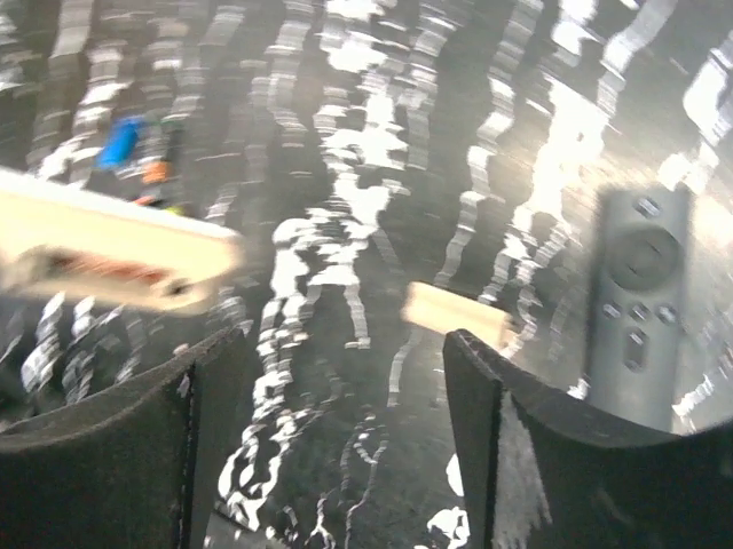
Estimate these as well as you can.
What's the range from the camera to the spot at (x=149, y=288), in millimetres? 206 millimetres
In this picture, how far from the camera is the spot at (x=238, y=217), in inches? 12.7 inches
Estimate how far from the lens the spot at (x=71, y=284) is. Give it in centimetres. 18.9 centimetres
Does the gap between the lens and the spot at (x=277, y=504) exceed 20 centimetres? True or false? true
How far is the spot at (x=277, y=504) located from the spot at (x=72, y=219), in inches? 9.5 inches
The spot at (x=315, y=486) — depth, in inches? 12.7 inches
